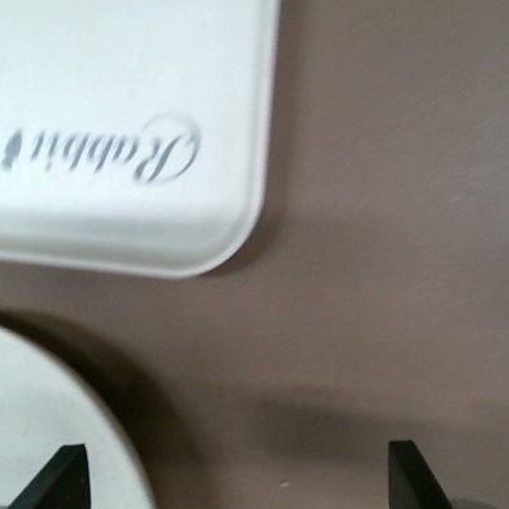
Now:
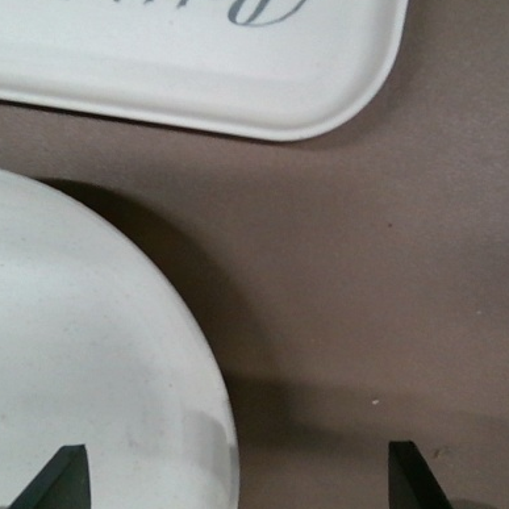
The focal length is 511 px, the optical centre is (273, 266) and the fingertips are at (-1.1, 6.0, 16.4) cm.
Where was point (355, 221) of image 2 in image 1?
[253, 331]
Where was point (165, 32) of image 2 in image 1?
[86, 192]
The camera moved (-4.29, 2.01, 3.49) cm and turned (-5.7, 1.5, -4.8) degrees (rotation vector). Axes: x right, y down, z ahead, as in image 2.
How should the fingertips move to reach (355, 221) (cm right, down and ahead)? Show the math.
Match in image 1: (253, 331)
Lens distortion: small
Corrected for the turn = (253, 331) rotated by (5.7, -1.5, 4.8) degrees = (237, 277)
Shift in x = 237 - 355 = -118 px
Pixels from centre = 237 - 273 = -36 px
Depth = (focal length · move right - pixels from centre · move ahead) / shift = (511 · (-4.29) - (-36) · 3.49) / (-118) = (-2192.19 - (-125.64)) / (-118) = -2066.55 / (-118) = 17.5 cm
Right of the camera = (x - centre x) · depth / focal length = (355 - 273) · 17.5 / 511 = 2.8 cm
Down from the camera = (y - centre y) · depth / focal length = (221 - 266) · 17.5 / 511 = -1.5 cm
Offset = (right, down, depth) - fingertips = (2.8, -1.5, 17.5) - (-1.1, 6.0, 16.4) = (3.9, -7.5, 1.1) cm
Between the fingers? no
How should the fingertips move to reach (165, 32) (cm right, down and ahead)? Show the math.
Match in image 1: (86, 192)
Lens distortion: small
Corrected for the turn = (86, 192) rotated by (5.7, -1.5, 4.8) degrees = (76, 122)
Shift in y = 122 - 32 = 90 px
Pixels from centre = 122 - 266 = -144 px
Depth = (focal length · move down - pixels from centre · move ahead) / shift = (511 · 2.01 - (-144) · 3.49) / 90 = (1027.11 - (-502.56)) / 90 = 1529.67 / 90 = 17.0 cm
Right of the camera = (x - centre x) · depth / focal length = (165 - 273) · 17.0 / 511 = -3.6 cm
Down from the camera = (y - centre y) · depth / focal length = (32 - 266) · 17.0 / 511 = -7.8 cm
Offset = (right, down, depth) - fingertips = (-3.6, -7.8, 17.0) - (-1.1, 6.0, 16.4) = (-2.5, -13.8, 0.6) cm
Between the fingers? no
